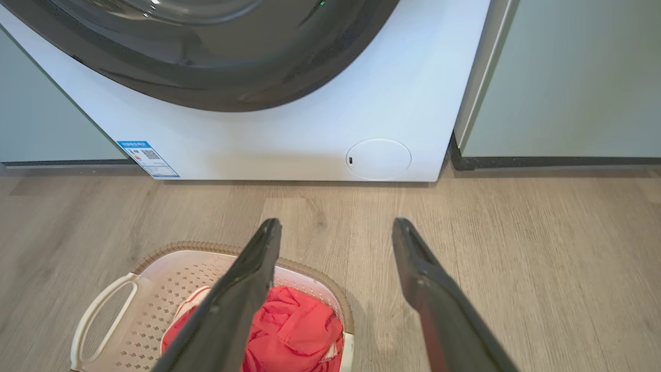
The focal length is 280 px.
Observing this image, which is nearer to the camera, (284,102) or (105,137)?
(284,102)

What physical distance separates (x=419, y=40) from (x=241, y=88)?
218 mm

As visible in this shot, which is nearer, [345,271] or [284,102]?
[284,102]

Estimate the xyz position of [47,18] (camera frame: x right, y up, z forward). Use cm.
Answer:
(-32.4, 19.2, 29.7)

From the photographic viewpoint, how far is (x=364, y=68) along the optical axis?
0.34 metres

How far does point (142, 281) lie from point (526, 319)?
0.55 m

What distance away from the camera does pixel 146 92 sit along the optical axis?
366mm

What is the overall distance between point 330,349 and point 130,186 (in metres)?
0.61

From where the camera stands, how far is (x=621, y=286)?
410mm

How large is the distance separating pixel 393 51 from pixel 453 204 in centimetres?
32.7

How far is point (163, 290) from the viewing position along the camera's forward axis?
1.279ft

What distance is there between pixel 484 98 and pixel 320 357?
16.04 inches

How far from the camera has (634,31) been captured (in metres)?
0.29

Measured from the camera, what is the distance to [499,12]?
0.29 metres

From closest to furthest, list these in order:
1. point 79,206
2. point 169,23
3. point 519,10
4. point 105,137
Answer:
point 519,10 < point 169,23 < point 105,137 < point 79,206

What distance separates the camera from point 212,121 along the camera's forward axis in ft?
1.46

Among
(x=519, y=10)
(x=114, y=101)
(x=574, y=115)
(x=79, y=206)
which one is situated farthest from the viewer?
(x=79, y=206)

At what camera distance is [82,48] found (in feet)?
1.06

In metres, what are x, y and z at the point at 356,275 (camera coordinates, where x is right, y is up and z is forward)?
(0.043, -0.152, 0.475)

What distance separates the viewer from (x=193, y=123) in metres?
0.45

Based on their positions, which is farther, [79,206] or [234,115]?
[79,206]

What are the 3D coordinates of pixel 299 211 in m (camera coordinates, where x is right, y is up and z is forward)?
(-0.063, -0.051, 0.559)

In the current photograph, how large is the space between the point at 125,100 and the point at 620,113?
74.0cm
